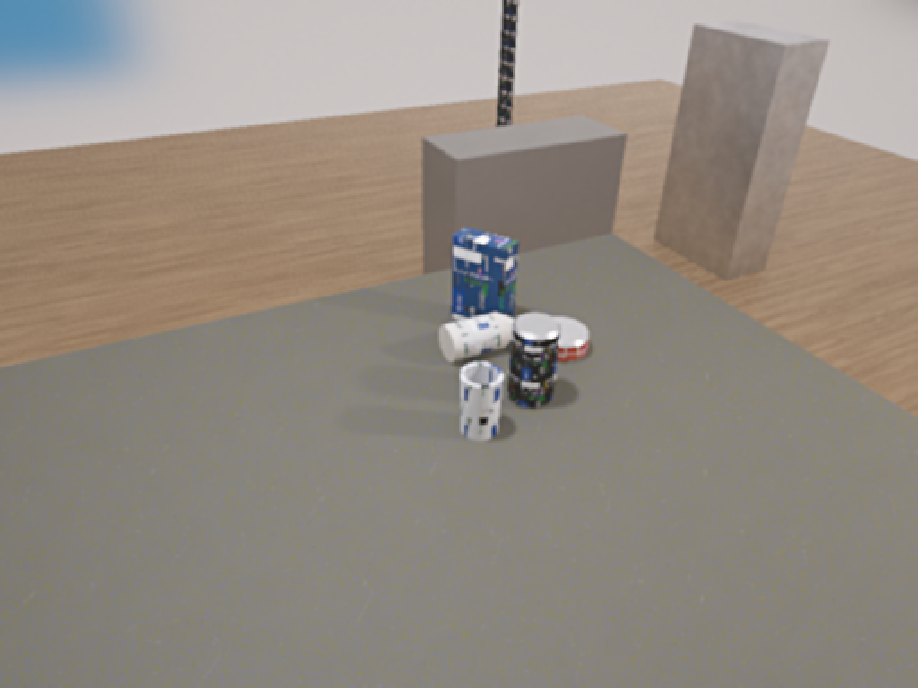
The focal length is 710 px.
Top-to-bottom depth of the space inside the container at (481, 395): 87 mm
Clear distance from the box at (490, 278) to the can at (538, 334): 134 mm
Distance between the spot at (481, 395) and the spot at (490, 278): 280 mm
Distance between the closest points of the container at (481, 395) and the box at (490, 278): 215 mm
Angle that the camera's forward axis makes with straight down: 57 degrees
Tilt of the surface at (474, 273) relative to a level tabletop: 90 degrees
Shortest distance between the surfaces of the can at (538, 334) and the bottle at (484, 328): 73 mm
